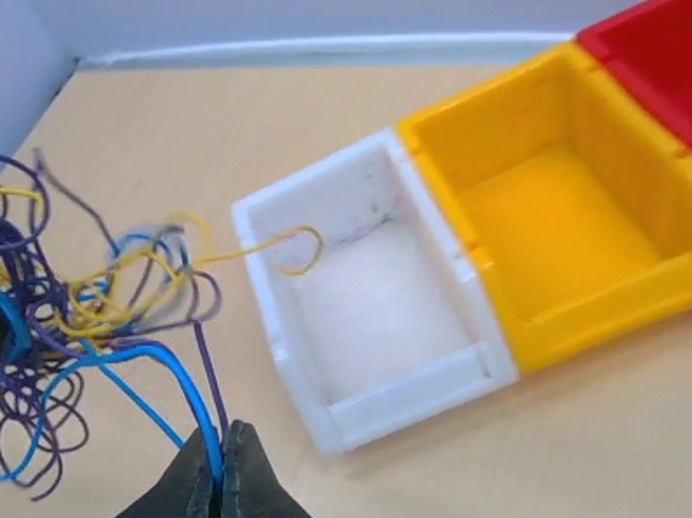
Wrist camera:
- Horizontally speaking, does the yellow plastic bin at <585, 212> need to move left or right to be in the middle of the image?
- left
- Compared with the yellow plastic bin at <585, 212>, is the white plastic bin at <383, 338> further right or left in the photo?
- left
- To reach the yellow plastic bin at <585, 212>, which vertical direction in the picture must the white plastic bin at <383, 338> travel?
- up
